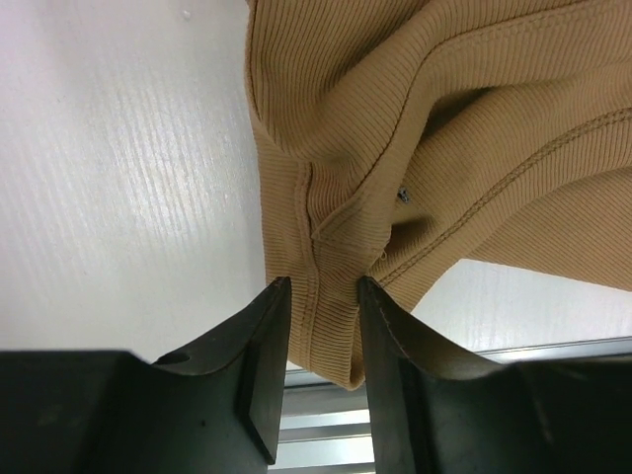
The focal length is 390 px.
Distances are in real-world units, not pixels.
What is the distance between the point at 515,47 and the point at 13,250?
0.23 m

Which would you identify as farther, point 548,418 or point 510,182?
point 510,182

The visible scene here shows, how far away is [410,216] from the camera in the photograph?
0.14 metres

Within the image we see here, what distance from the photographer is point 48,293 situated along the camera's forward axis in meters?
0.19

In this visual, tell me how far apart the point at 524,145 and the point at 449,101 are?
0.098 ft

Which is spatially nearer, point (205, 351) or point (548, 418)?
point (548, 418)

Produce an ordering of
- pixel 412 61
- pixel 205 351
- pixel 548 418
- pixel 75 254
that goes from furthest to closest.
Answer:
pixel 75 254 > pixel 412 61 > pixel 205 351 > pixel 548 418

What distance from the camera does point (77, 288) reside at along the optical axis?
0.19 m

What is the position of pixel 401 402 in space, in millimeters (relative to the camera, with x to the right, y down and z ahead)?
(14, 29, 67)

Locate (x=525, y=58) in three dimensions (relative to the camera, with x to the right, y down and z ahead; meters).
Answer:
(0.059, -0.052, 0.111)

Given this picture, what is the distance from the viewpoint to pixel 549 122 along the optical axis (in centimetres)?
12.6

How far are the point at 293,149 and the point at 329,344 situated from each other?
0.265 feet

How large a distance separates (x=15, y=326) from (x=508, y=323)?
0.25m

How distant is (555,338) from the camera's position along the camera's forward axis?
0.19 metres

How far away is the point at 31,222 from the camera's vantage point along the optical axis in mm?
177

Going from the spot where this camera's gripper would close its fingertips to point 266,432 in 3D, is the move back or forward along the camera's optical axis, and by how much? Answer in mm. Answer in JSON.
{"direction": "back", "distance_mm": 55}

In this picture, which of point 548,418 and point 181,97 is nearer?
point 548,418

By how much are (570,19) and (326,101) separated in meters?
0.07

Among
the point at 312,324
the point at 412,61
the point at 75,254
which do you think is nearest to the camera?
the point at 412,61

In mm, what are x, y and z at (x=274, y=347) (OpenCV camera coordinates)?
(-13, 30, 106)

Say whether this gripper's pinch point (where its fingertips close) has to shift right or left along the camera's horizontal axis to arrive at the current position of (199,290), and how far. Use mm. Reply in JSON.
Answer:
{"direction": "left", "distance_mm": 60}

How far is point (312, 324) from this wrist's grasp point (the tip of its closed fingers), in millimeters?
15

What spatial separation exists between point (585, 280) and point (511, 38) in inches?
4.65

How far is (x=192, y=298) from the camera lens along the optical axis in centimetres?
18.9

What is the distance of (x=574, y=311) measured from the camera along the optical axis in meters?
0.18

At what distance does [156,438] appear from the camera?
43 mm

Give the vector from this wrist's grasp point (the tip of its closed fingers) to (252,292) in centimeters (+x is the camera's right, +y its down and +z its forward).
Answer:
(-3.4, 0.7, 3.7)
